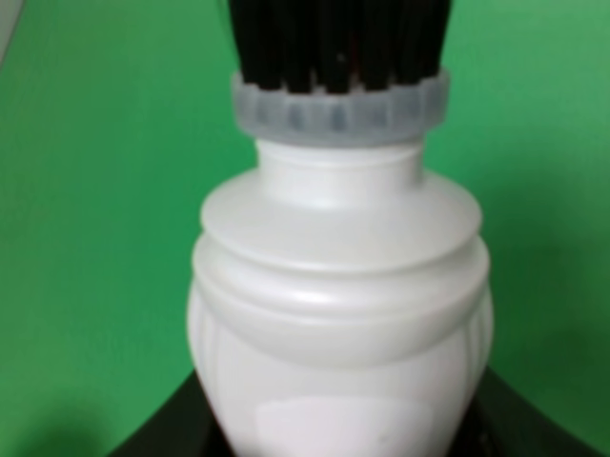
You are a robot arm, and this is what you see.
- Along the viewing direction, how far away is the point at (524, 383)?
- 16.9 centimeters
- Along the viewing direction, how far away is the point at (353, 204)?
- 7.2 centimeters
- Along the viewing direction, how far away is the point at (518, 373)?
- 17.0 centimeters
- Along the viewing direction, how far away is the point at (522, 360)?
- 17.1 centimeters
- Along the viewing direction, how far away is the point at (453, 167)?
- 20.3 centimeters
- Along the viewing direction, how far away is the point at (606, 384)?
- 16.2 centimeters
